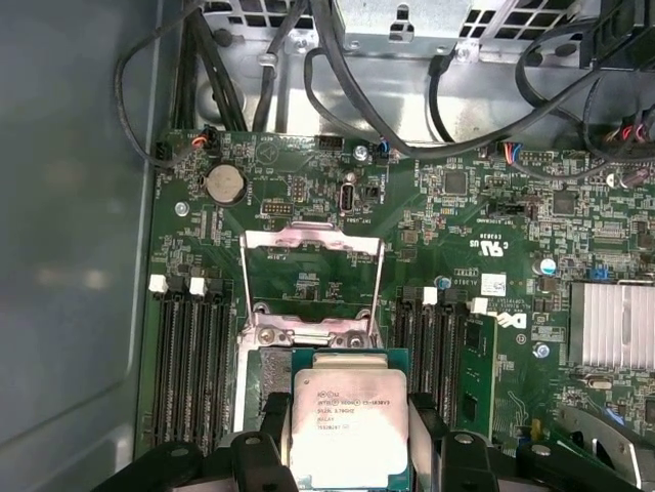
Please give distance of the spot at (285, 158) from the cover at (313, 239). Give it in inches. 2
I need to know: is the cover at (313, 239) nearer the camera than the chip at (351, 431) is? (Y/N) N
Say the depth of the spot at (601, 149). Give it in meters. 0.21
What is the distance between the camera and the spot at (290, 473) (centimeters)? 9
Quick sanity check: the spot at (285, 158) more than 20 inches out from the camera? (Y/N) N
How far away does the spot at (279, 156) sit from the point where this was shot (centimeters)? 22
